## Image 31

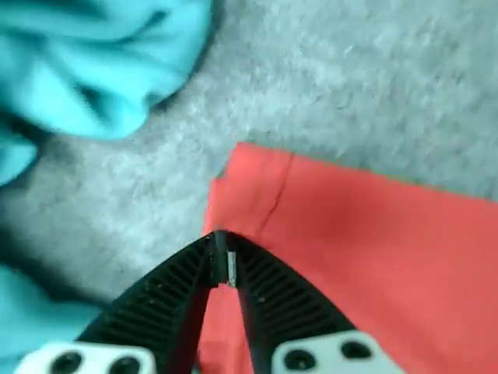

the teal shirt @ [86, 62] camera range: 0.096 metres.
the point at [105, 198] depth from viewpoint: 0.129 metres.
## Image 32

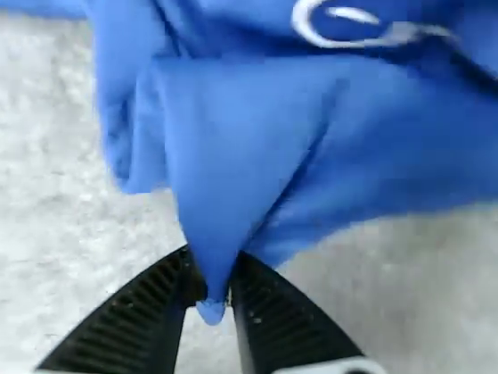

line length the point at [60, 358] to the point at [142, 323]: 0.018 metres.
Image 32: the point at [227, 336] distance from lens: 0.185 metres.
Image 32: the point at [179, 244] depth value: 0.166 metres.
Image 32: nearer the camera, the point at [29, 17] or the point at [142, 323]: The point at [142, 323].
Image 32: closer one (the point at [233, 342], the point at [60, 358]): The point at [60, 358].
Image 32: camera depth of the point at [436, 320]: 0.196 metres.
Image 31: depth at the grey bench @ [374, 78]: 0.115 metres.
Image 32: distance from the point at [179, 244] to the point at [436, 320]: 0.126 metres.
